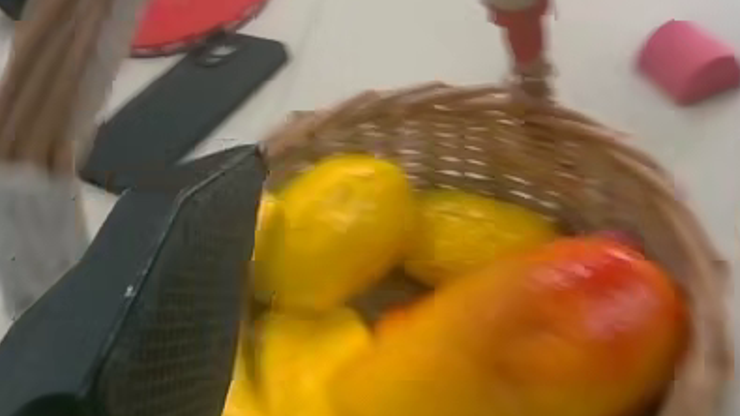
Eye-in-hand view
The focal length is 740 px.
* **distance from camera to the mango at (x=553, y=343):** 22 cm
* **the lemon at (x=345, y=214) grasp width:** 6 cm
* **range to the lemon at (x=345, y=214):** 30 cm
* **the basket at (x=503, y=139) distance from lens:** 32 cm
